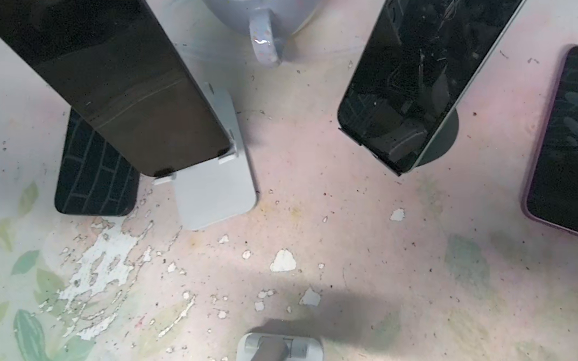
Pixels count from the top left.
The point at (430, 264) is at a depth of 27.2 centimeters.
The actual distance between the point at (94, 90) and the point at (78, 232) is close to 16.3 centimeters.
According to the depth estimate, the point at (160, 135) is 26.4 centimeters from the camera.
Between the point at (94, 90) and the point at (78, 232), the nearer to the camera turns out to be the point at (94, 90).
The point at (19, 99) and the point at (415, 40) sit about 37.5 centimeters from each other.
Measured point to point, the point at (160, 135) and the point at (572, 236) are 31.4 centimeters apart.
